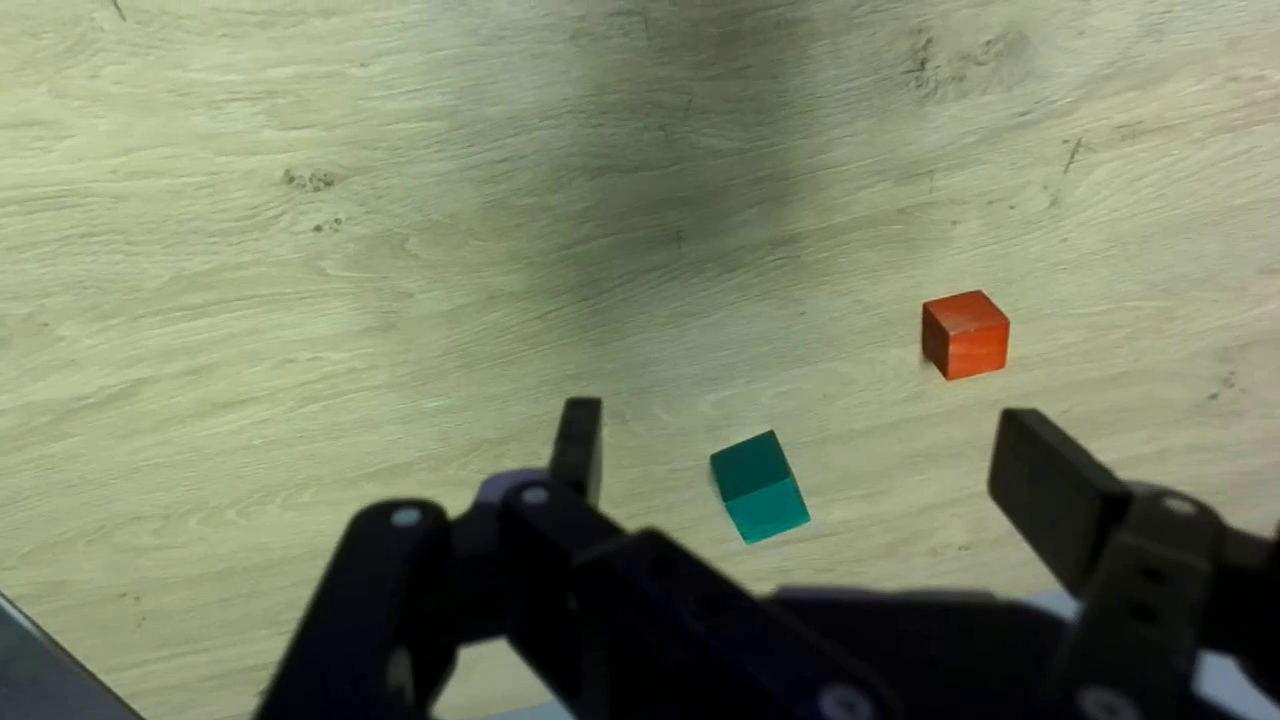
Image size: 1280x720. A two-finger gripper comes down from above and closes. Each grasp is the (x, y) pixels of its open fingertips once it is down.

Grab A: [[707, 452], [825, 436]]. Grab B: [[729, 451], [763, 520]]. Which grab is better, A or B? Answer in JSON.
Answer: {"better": "B", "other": "slips"}

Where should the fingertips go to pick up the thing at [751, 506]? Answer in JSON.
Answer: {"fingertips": [[712, 500], [804, 466]]}

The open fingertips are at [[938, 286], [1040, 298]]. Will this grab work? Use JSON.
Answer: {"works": false, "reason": "slips"}

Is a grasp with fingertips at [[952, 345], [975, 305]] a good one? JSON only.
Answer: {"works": false, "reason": "too_narrow"}

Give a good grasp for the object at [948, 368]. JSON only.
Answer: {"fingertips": [[893, 327], [1020, 288]]}

